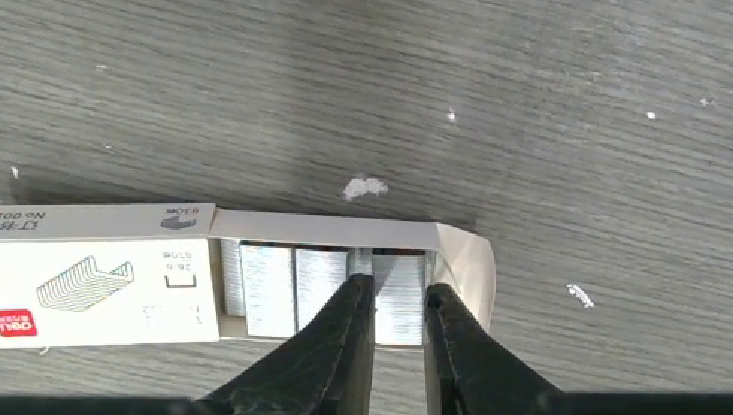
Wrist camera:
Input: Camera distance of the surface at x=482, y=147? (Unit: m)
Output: Depth: 0.148 metres.
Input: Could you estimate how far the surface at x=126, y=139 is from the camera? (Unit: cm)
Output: Estimated at 15.3 centimetres.
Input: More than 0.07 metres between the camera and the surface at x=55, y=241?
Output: Yes
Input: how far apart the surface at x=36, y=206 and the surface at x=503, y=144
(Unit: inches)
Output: Roughly 4.3 inches in a straight line.
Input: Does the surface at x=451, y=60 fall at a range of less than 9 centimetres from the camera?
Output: No
